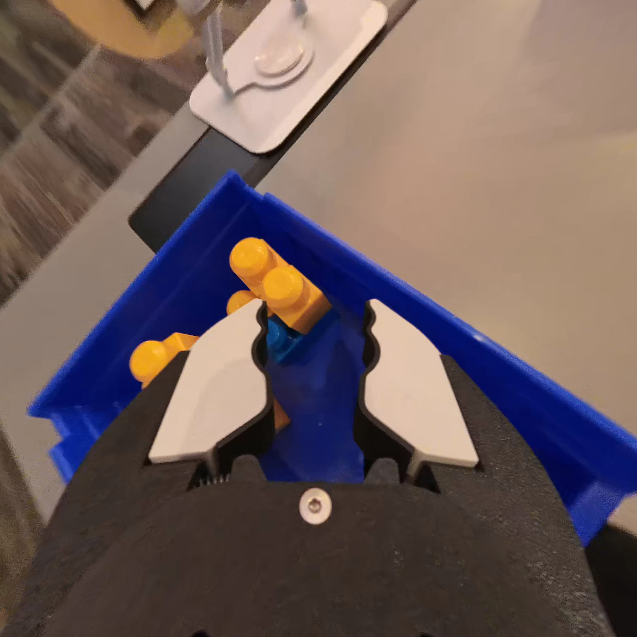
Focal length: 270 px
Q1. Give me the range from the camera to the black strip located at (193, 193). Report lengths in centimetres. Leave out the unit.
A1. 32.1

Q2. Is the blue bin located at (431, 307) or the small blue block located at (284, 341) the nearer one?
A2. blue bin

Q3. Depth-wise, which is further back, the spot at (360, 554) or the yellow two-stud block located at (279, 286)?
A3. yellow two-stud block located at (279, 286)

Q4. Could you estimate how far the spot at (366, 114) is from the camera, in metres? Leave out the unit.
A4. 0.286

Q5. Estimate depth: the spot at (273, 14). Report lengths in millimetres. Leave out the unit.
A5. 342

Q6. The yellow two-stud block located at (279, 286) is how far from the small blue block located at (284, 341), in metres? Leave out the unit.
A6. 0.056

